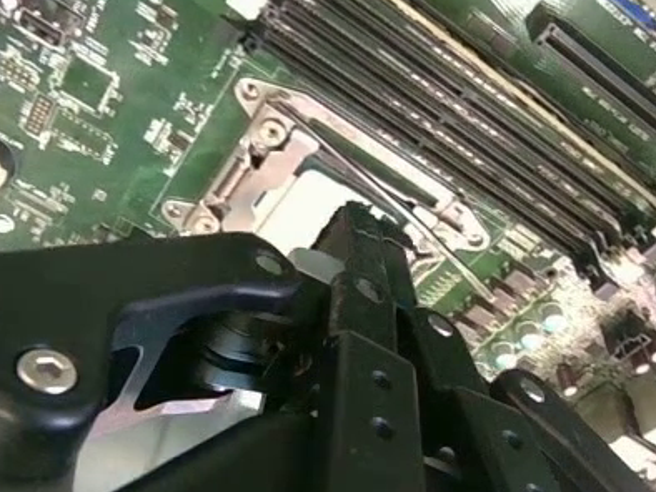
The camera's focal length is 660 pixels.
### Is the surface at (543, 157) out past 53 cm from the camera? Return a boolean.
False

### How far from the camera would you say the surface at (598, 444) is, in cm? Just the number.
10.7

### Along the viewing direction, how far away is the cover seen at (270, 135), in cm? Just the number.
21.4

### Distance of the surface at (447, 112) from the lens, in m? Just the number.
0.208

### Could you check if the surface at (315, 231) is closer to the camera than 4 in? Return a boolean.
False

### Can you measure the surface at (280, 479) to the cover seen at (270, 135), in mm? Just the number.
153

